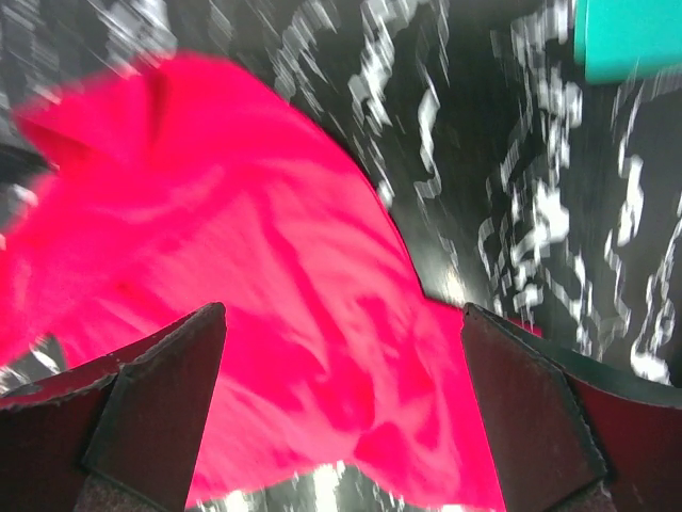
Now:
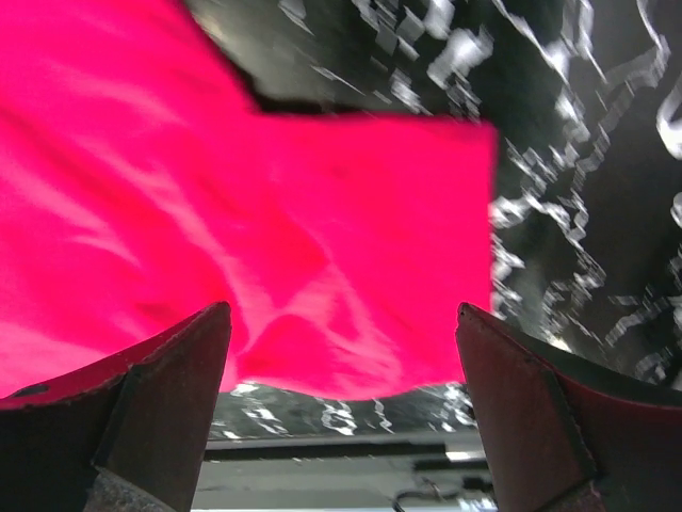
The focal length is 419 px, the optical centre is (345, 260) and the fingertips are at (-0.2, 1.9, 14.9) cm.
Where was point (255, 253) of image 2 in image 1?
[392, 372]
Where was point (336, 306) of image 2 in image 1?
[424, 423]
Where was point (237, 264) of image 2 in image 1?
[380, 376]
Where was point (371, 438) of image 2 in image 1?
out of view
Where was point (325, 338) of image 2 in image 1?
[410, 445]
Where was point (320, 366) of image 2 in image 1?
[400, 467]
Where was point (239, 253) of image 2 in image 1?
[384, 370]
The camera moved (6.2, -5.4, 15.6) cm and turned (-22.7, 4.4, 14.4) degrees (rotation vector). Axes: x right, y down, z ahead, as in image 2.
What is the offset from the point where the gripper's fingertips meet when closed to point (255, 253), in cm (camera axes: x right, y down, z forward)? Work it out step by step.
Match in image 1: (392, 372)
Lens distortion: small
Without the rotation = (392, 372) rotated by (22.7, -4.4, -14.4) degrees = (364, 194)
Parallax in x = 364 − 255 = 109 px
Pixels from centre = 364 − 345 = 19 px
Depth = (focal length × move right − pixels from centre × move ahead) ÷ parallax = (419 × 6.2 − 19 × 15.6) ÷ 109 = (2597.8 − 296.4) ÷ 109 = 2301.4 ÷ 109 = 21.1 cm
Right of the camera = (x − centre x) × depth ÷ focal length = (255 − 345) × 21.1 ÷ 419 = -4.5 cm
Down from the camera = (y − centre y) × depth ÷ focal length = (253 − 260) × 21.1 ÷ 419 = -0.4 cm
Offset = (right, down, depth) − fingertips = (-4.5, -0.4, 21.1) − (-0.2, 1.9, 14.9) = (-4.3, -2.3, 6.2) cm
If I closed now, would that point be between the fingertips? no
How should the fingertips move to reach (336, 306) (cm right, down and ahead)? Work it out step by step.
Match in image 1: (424, 423)
Lens distortion: small
Without the rotation = (424, 423) rotated by (22.7, -4.4, -14.4) degrees = (402, 231)
Parallax in y = 231 − 306 = -75 px
Pixels from centre = 231 − 260 = -29 px
Depth = (focal length × move down − pixels from centre × move ahead) ÷ parallax = (419 × (-5.4) − (-29) × 15.6) ÷ (-75) = (-2262.6 − (-452.4)) ÷ (-75) = -1810.2 ÷ (-75) = 24.1 cm
Right of the camera = (x − centre x) × depth ÷ focal length = (336 − 345) × 24.1 ÷ 419 = -0.5 cm
Down from the camera = (y − centre y) × depth ÷ focal length = (306 − 260) × 24.1 ÷ 419 = 2.6 cm
Offset = (right, down, depth) − fingertips = (-0.5, 2.6, 24.1) − (-0.2, 1.9, 14.9) = (-0.3, 0.7, 9.2) cm
If I closed now, would that point be between the fingertips? no
